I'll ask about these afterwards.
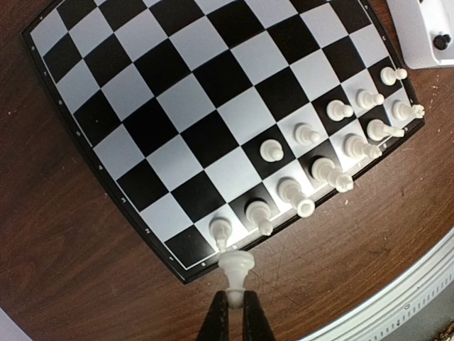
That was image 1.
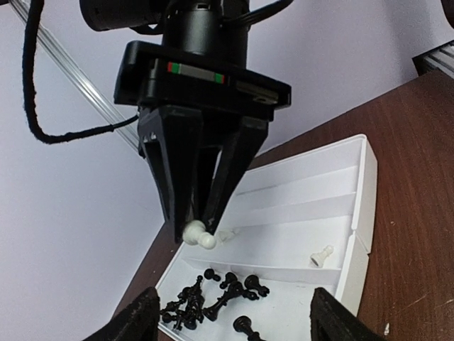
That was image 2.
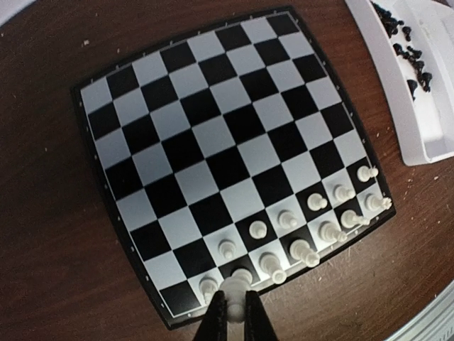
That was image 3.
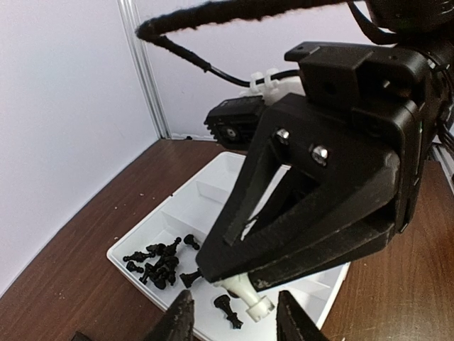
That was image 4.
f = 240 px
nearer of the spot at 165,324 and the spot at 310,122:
The spot at 165,324.
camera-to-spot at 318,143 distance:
0.081 meters.
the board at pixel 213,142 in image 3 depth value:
0.218 meters.
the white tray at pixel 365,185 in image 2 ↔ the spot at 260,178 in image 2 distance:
0.199 meters.
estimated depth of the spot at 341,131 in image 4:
0.076 meters.
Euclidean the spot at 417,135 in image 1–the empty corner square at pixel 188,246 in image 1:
0.254 meters.
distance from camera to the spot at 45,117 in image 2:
0.485 meters.
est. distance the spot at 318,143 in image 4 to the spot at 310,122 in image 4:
0.010 meters.
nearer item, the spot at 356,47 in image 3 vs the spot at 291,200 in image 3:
The spot at 291,200 in image 3.
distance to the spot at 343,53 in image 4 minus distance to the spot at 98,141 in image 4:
-0.434 meters.
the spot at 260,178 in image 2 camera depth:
0.386 meters.
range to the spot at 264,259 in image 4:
0.079 meters.
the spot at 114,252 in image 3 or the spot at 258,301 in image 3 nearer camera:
The spot at 258,301 in image 3.
